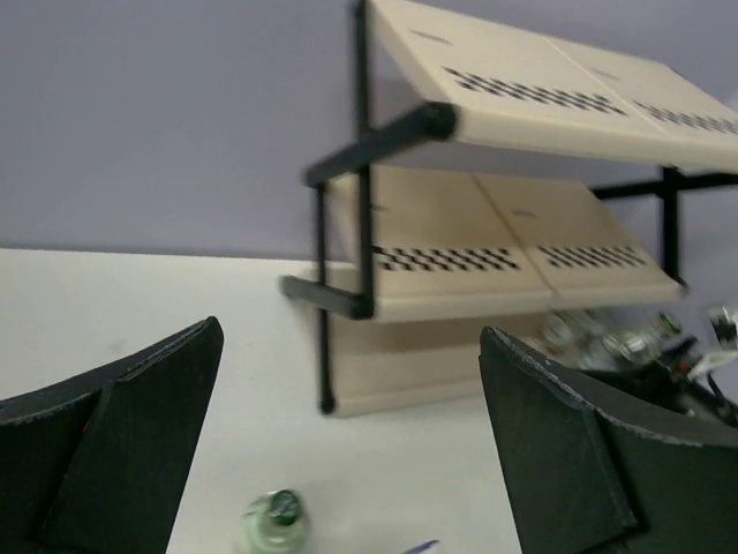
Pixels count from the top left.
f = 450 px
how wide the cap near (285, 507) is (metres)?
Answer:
My estimate is 0.025 m.
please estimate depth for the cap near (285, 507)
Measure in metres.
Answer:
Roughly 0.350 m from the viewpoint.
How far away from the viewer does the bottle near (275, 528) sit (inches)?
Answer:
It's about 13.6 in away.
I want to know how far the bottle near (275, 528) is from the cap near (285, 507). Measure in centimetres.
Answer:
Around 1.7 cm.
